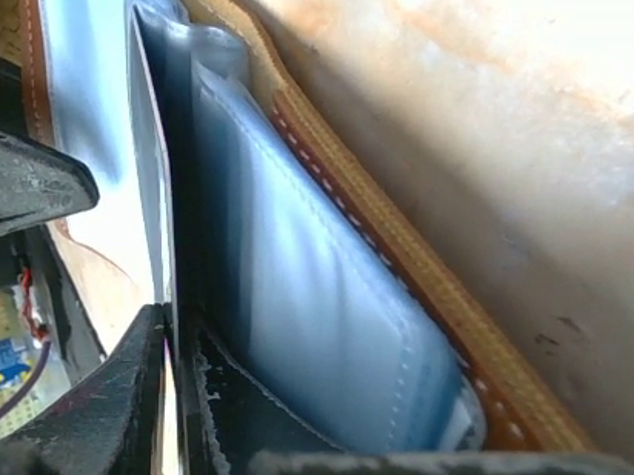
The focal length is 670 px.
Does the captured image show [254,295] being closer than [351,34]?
No

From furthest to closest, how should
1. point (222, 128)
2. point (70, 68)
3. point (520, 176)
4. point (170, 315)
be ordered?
point (70, 68)
point (170, 315)
point (222, 128)
point (520, 176)

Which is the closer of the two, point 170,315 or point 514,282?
point 514,282

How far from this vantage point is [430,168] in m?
0.076

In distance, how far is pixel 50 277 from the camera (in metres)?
0.383

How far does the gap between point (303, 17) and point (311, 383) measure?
5.0cm

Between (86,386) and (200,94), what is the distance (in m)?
0.048

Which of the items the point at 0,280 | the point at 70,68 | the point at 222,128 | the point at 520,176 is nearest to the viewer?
the point at 520,176

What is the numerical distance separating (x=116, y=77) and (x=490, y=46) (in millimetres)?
98

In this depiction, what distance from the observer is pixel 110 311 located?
11.01 inches

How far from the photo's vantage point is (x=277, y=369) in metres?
0.104

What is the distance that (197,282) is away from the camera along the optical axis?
0.122 meters

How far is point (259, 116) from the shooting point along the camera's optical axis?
0.097 metres

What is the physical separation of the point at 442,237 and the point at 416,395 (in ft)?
0.059

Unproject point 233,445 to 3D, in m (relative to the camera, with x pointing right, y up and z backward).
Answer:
(-0.009, -0.023, -0.074)

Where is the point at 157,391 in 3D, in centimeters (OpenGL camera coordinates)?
(-2.3, -2.3, -9.6)

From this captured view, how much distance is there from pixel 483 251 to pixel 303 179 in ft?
0.088

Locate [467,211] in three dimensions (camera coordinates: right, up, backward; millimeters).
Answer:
(15, 3, -73)

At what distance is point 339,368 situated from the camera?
9.0 centimetres

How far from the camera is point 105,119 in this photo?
0.494 feet

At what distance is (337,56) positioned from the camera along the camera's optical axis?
0.085 metres

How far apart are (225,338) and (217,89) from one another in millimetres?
44
